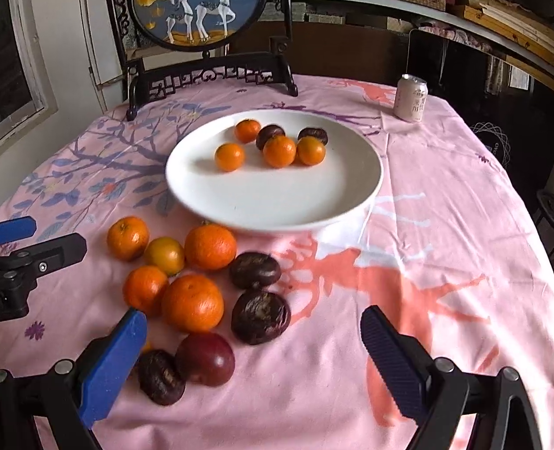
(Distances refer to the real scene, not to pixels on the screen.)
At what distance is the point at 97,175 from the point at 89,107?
4.021ft

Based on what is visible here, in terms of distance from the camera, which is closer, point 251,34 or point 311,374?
point 311,374

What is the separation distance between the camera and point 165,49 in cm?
115.0

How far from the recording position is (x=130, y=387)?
0.151 m

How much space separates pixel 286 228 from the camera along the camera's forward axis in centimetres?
22.3

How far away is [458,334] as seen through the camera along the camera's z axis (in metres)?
0.178

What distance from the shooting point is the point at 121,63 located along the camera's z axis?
0.471 metres

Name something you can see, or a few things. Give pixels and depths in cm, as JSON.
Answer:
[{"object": "white plate", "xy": [272, 197], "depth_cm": 29.5}, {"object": "drink can", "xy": [411, 98], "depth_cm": 43.9}, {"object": "yellowish fruit", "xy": [165, 255], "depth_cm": 21.0}]

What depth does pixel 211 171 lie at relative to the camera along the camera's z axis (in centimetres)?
32.9

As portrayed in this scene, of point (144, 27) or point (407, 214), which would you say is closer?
point (407, 214)

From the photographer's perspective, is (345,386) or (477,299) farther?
(477,299)

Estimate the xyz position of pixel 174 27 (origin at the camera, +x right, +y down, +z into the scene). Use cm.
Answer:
(-21.5, -43.9, 45.0)

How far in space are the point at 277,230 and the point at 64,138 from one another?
4.677ft

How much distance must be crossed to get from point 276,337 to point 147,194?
236 millimetres

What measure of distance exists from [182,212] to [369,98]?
50.6 centimetres

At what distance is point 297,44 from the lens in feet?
3.425

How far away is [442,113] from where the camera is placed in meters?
0.519

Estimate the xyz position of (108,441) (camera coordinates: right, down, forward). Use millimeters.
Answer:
(-115, 152, 116)
